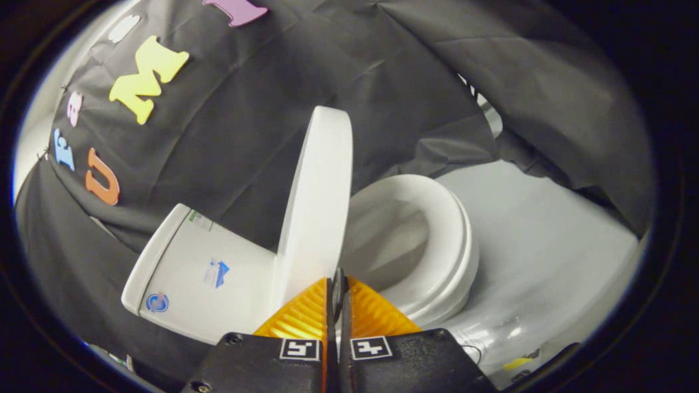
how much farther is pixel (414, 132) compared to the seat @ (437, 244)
approximately 62.1 cm

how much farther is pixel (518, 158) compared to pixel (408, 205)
approximately 28.2 cm

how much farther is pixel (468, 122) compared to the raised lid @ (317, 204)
approximately 67.1 cm

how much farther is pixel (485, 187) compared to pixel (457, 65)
approximately 30.3 cm

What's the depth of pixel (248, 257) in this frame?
approximately 51.3 cm

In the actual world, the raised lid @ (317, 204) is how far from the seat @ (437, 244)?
approximately 22.8 cm

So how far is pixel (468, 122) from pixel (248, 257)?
approximately 103.9 cm

